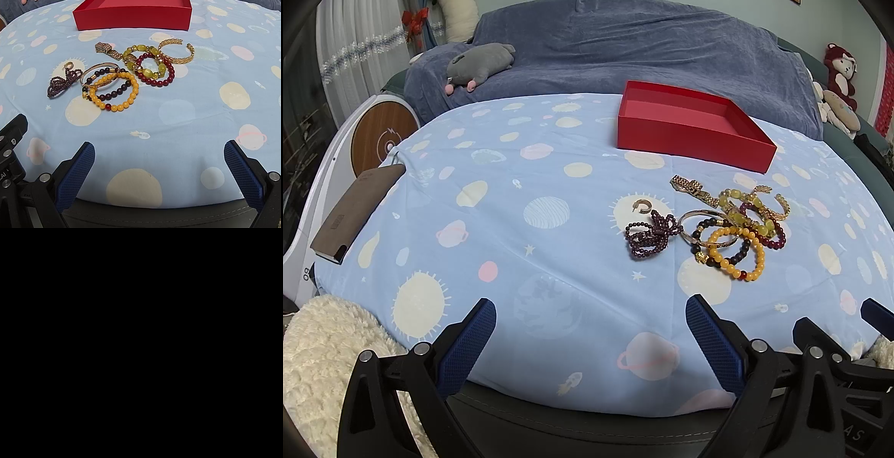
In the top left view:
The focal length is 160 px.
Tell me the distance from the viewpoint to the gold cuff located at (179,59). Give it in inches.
roughly 9.0 inches
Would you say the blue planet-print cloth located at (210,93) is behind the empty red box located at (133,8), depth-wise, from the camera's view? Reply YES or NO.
NO
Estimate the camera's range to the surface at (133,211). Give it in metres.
roughly 0.134 metres
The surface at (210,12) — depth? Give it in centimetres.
roughly 32.8 centimetres
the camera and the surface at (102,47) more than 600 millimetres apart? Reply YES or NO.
NO
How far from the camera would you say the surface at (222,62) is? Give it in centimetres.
roughly 22.4 centimetres
